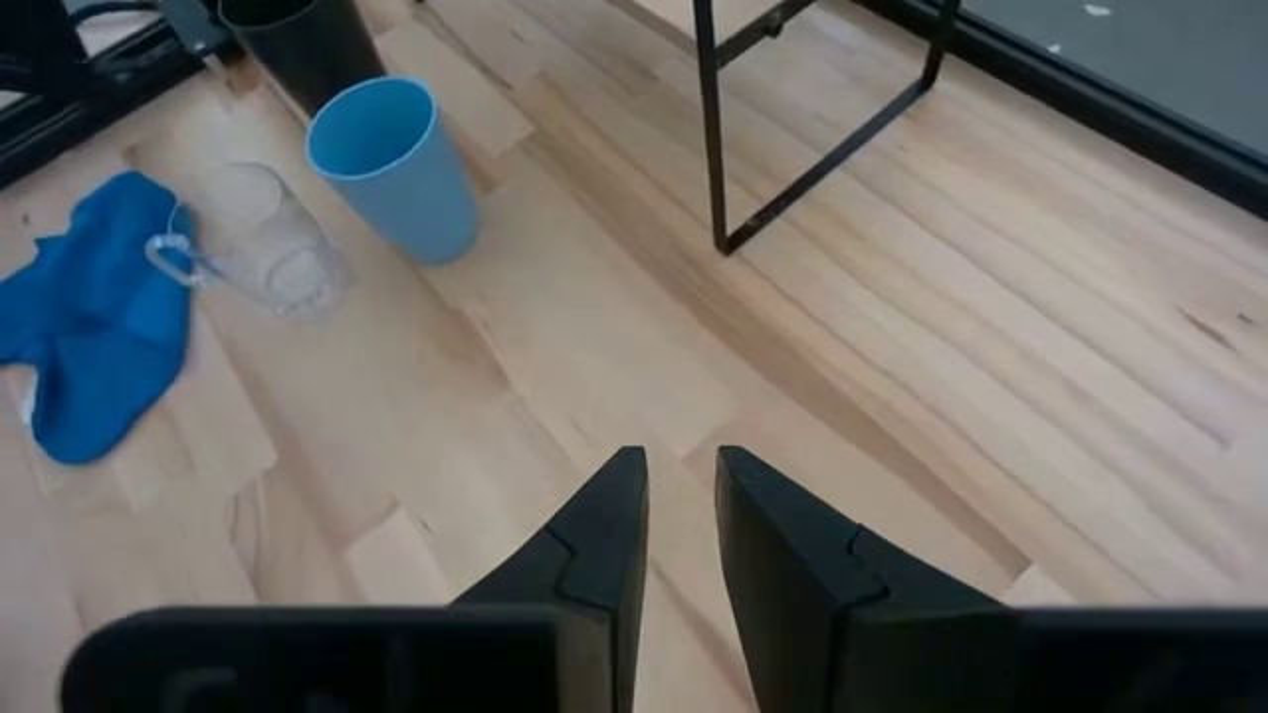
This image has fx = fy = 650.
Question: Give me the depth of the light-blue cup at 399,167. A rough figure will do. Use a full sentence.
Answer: The z-distance from the camera to the light-blue cup at 399,167 is 36 cm.

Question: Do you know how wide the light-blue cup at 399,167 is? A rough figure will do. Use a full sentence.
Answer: Measured across, the light-blue cup at 399,167 comes to 7 cm.

